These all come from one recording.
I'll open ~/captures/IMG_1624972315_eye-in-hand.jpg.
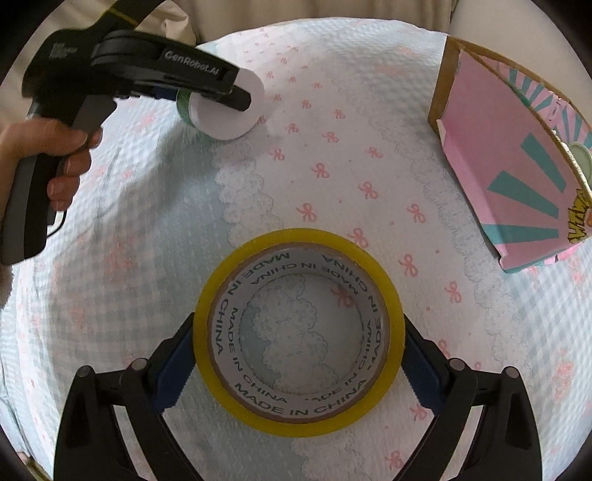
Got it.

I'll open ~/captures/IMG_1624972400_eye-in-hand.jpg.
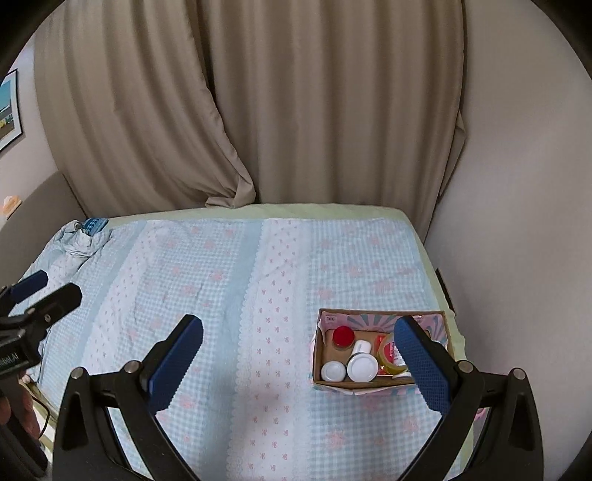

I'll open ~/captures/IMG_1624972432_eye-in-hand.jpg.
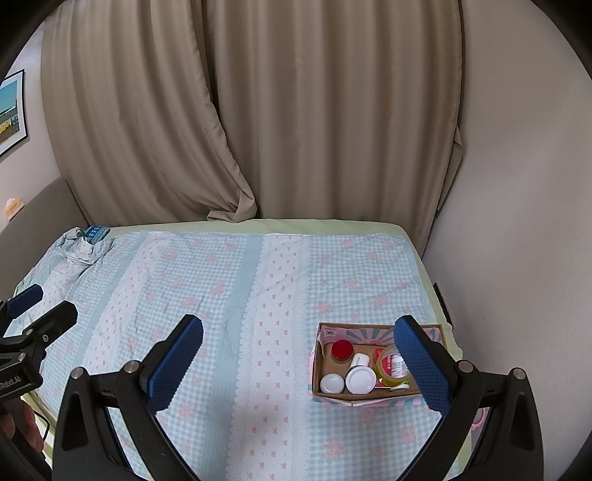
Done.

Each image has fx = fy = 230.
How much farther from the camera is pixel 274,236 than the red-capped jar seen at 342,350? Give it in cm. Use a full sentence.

The difference in camera distance, pixel 274,236 minus the red-capped jar seen at 342,350, is 36.9 cm.

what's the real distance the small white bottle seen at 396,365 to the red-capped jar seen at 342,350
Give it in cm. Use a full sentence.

The small white bottle seen at 396,365 and the red-capped jar seen at 342,350 sit about 14.2 cm from each other.

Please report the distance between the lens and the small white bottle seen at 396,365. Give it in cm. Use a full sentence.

The estimated depth of the small white bottle seen at 396,365 from the camera is 46.2 cm.

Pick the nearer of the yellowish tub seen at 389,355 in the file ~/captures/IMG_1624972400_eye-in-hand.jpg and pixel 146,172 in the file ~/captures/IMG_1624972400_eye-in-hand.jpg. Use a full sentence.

Comparing the yellowish tub seen at 389,355 in the file ~/captures/IMG_1624972400_eye-in-hand.jpg with pixel 146,172 in the file ~/captures/IMG_1624972400_eye-in-hand.jpg, the nearer to the camera is the yellowish tub seen at 389,355 in the file ~/captures/IMG_1624972400_eye-in-hand.jpg.

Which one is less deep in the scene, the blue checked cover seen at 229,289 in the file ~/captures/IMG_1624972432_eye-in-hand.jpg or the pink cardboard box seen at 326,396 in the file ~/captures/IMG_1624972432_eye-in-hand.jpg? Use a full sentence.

In the depth comparison of the blue checked cover seen at 229,289 in the file ~/captures/IMG_1624972432_eye-in-hand.jpg and the pink cardboard box seen at 326,396 in the file ~/captures/IMG_1624972432_eye-in-hand.jpg, the closer one is the pink cardboard box.

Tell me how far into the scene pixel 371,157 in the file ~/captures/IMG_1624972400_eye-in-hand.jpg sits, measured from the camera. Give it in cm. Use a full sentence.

The scene depth at pixel 371,157 in the file ~/captures/IMG_1624972400_eye-in-hand.jpg is 84.7 cm.

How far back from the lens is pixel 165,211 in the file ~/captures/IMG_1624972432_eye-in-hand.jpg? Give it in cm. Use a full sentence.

The z-distance from the camera to pixel 165,211 in the file ~/captures/IMG_1624972432_eye-in-hand.jpg is 100.7 cm.

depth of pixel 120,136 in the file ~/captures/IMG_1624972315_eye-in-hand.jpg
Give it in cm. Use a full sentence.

Pixel 120,136 in the file ~/captures/IMG_1624972315_eye-in-hand.jpg appears at a camera distance of 24.0 cm.

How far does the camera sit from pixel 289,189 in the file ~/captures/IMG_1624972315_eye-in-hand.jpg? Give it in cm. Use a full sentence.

Relative to the camera, pixel 289,189 in the file ~/captures/IMG_1624972315_eye-in-hand.jpg sits at a depth of 16.5 cm.

